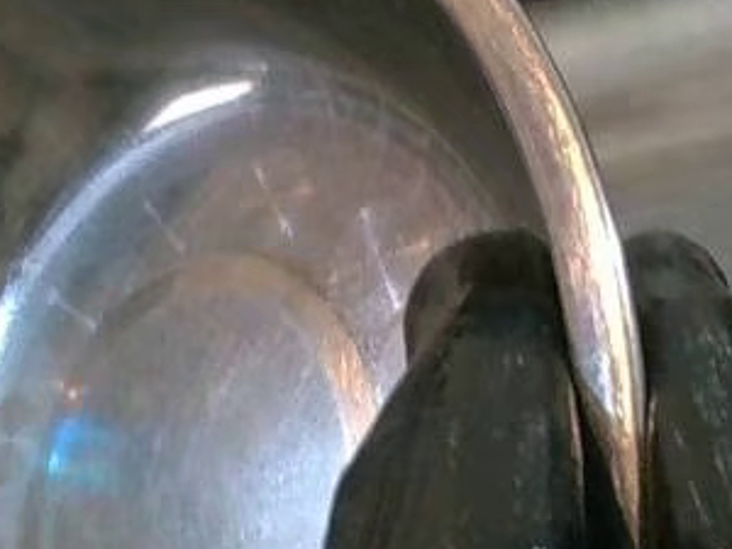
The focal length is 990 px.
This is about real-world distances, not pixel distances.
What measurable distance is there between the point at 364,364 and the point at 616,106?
23.5cm

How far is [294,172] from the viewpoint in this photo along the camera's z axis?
15.4 cm

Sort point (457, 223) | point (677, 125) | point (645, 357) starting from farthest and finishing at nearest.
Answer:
point (677, 125), point (457, 223), point (645, 357)

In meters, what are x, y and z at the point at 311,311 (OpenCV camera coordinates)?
(-0.008, 0.005, 0.148)

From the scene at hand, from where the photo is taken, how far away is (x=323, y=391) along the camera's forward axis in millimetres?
142

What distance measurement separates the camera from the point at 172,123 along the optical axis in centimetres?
17.0

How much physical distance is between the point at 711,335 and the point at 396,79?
0.075m

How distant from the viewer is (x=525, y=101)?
0.263ft

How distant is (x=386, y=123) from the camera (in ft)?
0.467

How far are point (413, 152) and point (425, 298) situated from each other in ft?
0.182

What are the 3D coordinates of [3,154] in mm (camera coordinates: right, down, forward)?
(-60, -20, 173)

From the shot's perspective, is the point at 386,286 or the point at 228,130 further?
the point at 228,130

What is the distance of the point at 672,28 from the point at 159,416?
0.996 feet

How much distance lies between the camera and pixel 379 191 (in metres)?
0.142

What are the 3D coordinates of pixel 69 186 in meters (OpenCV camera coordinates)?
(-0.051, -0.016, 0.178)

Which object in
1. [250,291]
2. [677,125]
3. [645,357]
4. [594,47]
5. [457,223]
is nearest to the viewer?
[645,357]

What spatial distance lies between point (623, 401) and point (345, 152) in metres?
0.086

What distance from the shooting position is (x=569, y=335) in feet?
0.239

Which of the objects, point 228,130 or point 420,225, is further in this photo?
point 228,130

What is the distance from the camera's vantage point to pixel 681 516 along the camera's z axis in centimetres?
6.1

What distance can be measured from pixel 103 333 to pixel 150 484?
30 mm

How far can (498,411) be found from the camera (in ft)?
0.216

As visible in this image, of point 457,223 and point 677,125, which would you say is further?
point 677,125
